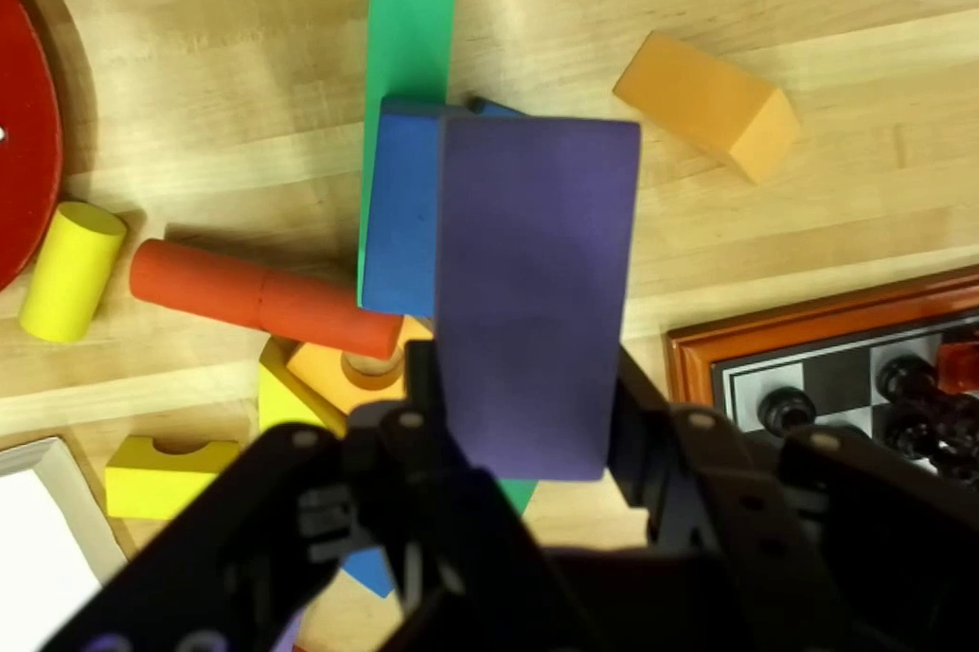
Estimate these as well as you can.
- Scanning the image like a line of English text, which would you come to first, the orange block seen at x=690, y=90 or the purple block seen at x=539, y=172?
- The purple block.
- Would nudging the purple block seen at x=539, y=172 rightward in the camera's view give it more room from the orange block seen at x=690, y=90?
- No.
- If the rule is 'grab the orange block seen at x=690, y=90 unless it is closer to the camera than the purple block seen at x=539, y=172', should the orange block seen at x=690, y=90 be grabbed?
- Yes.
